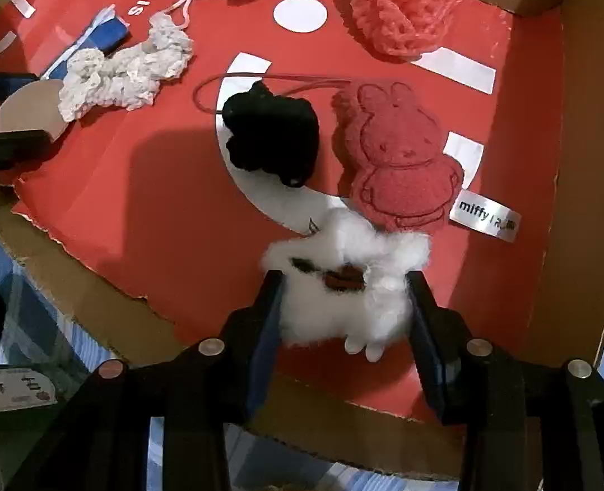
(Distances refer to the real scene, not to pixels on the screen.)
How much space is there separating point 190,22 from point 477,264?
0.206 meters

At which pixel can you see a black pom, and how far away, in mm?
[271, 141], 130 mm

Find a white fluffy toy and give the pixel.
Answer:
(344, 284)

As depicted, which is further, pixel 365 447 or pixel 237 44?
pixel 237 44

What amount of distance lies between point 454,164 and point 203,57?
0.464 ft

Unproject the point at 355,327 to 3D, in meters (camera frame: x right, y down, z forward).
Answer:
(0.017, 0.027, 0.108)

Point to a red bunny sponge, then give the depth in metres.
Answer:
(395, 160), 0.120 metres

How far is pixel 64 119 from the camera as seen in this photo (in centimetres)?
13.7

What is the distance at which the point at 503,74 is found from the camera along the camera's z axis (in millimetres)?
155

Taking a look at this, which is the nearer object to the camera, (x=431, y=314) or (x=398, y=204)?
(x=431, y=314)

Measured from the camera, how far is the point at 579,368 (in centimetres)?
5.9

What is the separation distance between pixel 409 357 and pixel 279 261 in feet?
0.215

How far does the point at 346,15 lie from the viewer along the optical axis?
16.6 cm

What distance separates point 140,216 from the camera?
0.151 metres

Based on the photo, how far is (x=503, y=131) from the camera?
0.483 feet

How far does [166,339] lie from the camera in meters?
0.123

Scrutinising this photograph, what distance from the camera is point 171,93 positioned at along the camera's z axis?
0.160 metres

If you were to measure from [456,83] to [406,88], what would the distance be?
0.054 meters

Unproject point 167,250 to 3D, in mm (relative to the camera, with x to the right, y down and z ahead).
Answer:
(-60, 4, 147)

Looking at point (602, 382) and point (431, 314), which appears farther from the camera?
point (431, 314)
